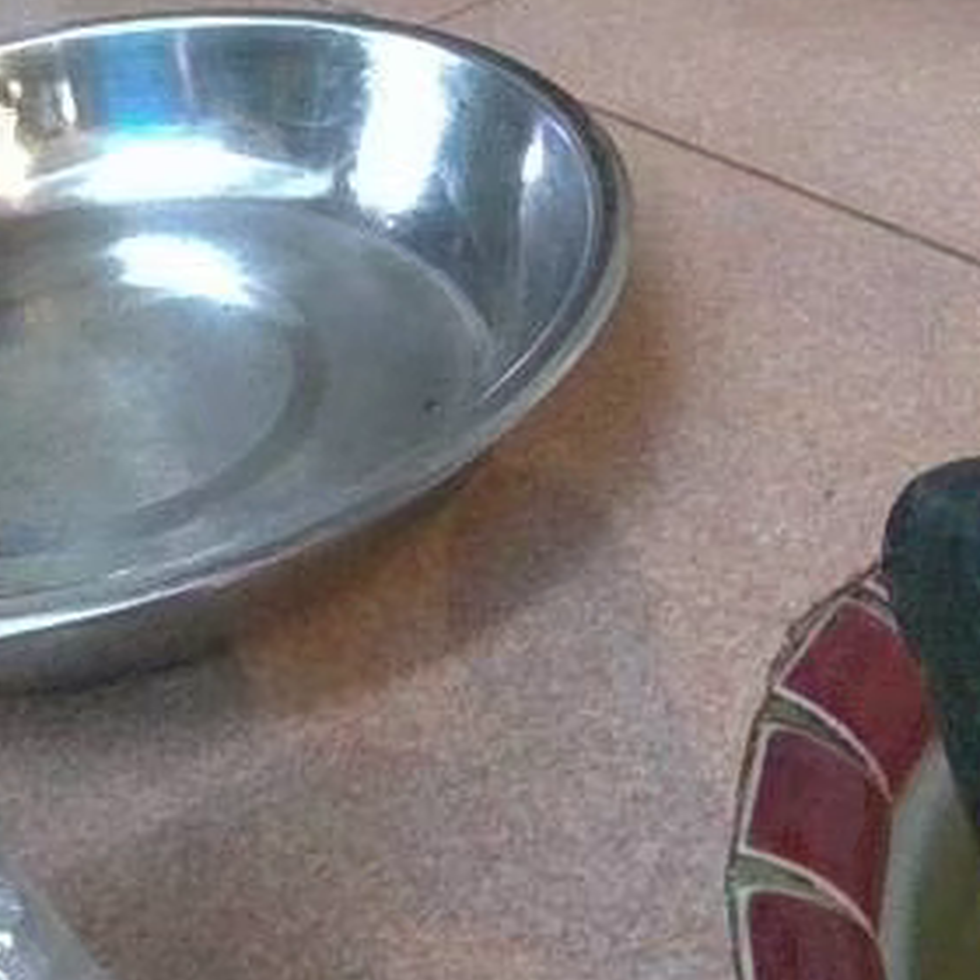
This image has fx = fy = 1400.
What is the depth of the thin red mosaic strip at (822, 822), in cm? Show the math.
Real size ≈ 1.5 cm
Edge pixels: (752, 805), (888, 839)
Size in the image = √((888 − 752)² + (839 − 805)²) = 140 px
Distance from the camera = focal length × real size / size in the image = 1400 × 1.5 / 140 = 15.0 cm
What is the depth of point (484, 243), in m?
0.227
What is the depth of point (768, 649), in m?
0.163
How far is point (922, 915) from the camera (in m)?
0.145
